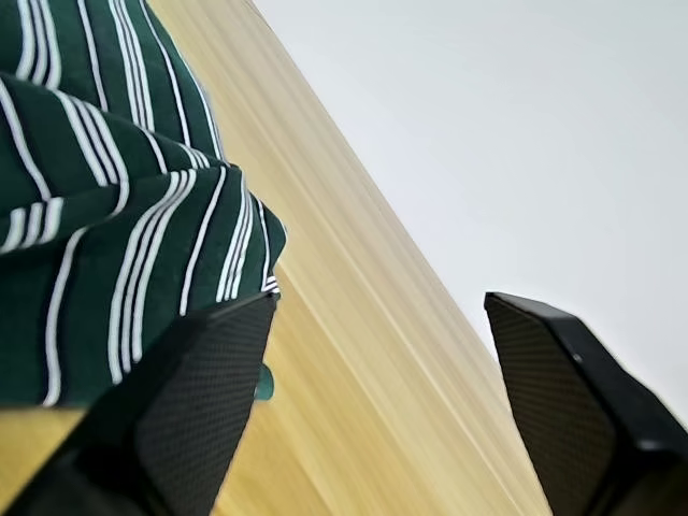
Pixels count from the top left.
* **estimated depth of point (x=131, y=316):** 11.2 cm.
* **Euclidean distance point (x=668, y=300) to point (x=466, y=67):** 49.5 cm.
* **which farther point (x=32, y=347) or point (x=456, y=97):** Point (x=456, y=97).
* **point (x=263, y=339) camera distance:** 9.6 cm.
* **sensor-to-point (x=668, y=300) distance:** 51.4 cm.
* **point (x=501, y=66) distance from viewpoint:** 52.1 cm.
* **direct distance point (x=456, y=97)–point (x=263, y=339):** 58.5 cm.
